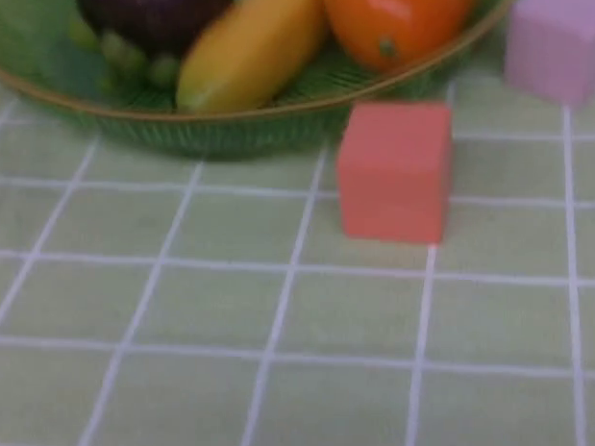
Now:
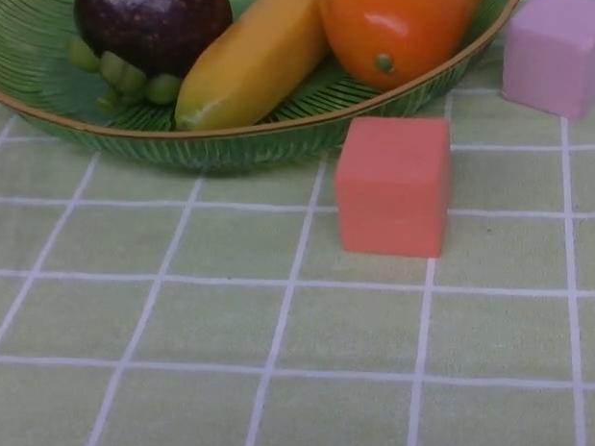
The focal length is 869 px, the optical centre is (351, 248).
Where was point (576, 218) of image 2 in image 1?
[577, 207]
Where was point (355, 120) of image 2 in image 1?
[357, 106]
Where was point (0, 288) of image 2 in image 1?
[0, 269]
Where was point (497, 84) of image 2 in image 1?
[499, 71]
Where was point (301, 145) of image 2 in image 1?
[302, 130]
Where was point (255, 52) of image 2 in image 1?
[257, 35]
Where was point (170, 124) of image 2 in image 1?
[171, 107]
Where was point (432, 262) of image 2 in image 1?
[433, 249]
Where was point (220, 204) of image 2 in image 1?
[221, 188]
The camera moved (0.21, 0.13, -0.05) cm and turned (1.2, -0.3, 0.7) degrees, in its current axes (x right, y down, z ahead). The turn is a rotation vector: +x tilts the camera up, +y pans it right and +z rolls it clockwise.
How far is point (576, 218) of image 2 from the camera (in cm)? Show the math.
Same point in image 1: (577, 207)
Lens distortion: small
Corrected for the turn = (577, 207) rotated by (-1.2, 0.3, -0.7) degrees = (581, 222)
Parallax in x = 581 - 576 = 5 px, too small to triangulate
Depth by eye: about 31.3 cm
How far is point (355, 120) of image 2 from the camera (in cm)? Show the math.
Same point in image 1: (357, 106)
Lens distortion: small
Corrected for the turn = (357, 106) rotated by (-1.2, 0.3, -0.7) degrees = (360, 125)
Parallax in x = 360 - 355 = 5 px, too small to triangulate
Depth by eye: about 30.8 cm
